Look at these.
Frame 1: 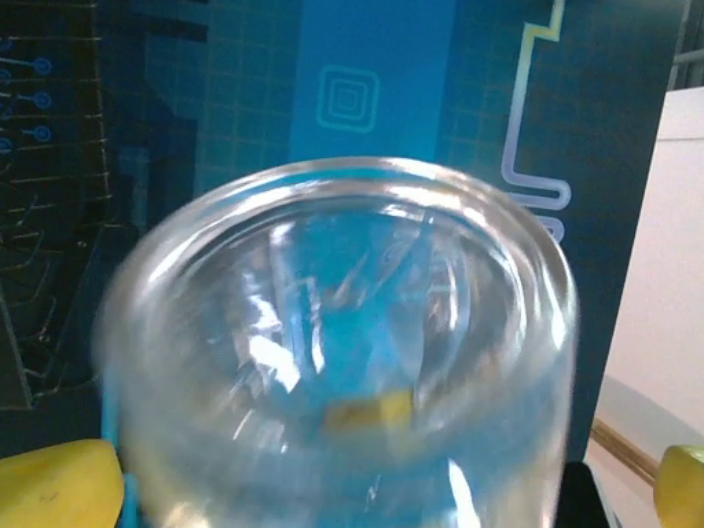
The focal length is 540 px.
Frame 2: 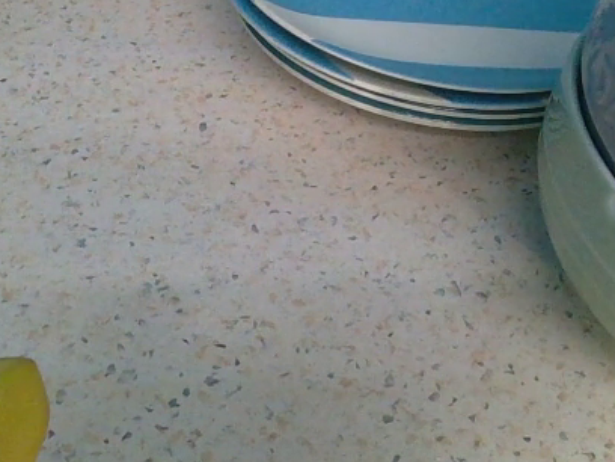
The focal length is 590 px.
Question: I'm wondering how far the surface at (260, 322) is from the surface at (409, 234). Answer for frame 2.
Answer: roughly 6.4 centimeters

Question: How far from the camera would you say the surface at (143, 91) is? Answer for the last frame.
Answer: roughly 25.5 centimeters

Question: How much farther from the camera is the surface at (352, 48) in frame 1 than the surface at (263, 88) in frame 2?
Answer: 40.3 centimeters

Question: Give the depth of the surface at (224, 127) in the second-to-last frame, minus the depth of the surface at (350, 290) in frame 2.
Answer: 45.6 centimeters

